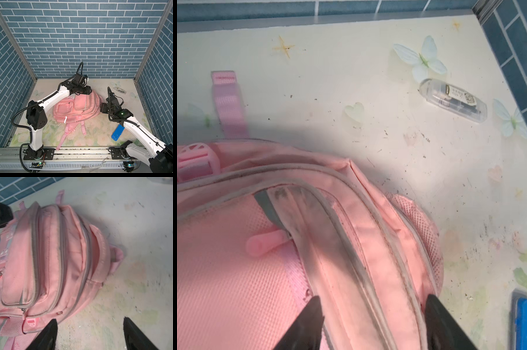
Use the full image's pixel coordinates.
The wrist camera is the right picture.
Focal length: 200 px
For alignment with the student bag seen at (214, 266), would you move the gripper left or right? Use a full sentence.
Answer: The student bag seen at (214, 266) lies to the gripper's left.
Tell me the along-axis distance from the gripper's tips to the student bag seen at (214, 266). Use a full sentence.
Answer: The fingertips would come level with the student bag seen at (214, 266) after a forward move of 49 mm.
